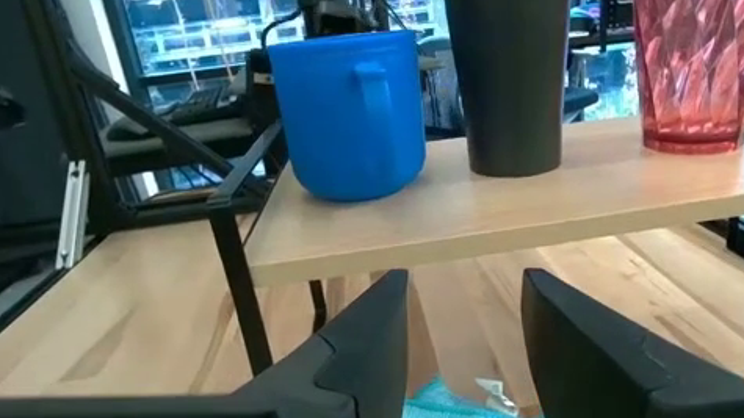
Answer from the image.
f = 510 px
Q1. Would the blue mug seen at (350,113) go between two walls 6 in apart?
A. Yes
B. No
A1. A

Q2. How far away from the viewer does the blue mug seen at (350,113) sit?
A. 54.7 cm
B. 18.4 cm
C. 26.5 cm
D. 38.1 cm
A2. C

